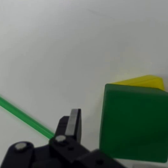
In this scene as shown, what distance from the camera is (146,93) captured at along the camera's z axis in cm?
17.5

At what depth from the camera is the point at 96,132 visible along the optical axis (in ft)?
0.834

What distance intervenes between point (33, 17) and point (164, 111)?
17.2 centimetres

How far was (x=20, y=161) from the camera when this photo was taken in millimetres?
98

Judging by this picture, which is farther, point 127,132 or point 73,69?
point 73,69

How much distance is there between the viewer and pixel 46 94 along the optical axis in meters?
0.255

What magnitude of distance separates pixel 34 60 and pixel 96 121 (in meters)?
0.099

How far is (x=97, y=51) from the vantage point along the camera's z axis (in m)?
0.246

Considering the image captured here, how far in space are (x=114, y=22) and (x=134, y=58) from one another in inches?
1.80

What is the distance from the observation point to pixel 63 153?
0.338ft

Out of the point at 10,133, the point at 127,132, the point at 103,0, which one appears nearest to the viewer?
the point at 127,132

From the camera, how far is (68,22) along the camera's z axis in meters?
0.246

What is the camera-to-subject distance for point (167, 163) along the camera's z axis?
0.251 meters

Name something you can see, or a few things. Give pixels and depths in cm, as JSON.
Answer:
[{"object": "green block", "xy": [137, 123], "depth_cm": 17.7}, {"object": "yellow block", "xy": [142, 81], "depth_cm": 21.2}]

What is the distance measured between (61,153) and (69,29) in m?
0.171

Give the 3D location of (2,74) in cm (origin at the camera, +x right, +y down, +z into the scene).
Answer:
(-9.4, -1.0, 25.7)

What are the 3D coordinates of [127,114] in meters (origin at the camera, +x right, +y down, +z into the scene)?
(0.036, 0.025, 0.177)
